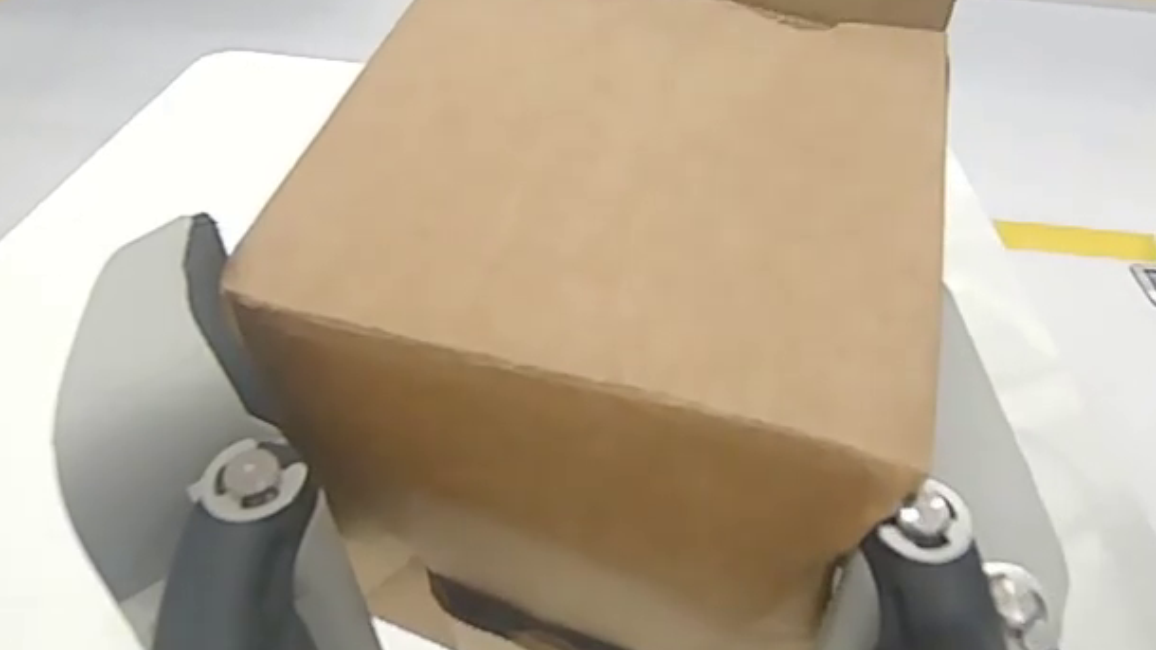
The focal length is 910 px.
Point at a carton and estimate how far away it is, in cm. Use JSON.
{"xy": [613, 260], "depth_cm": 9.8}
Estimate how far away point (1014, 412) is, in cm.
45.7
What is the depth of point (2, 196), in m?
1.663
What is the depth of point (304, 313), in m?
0.093
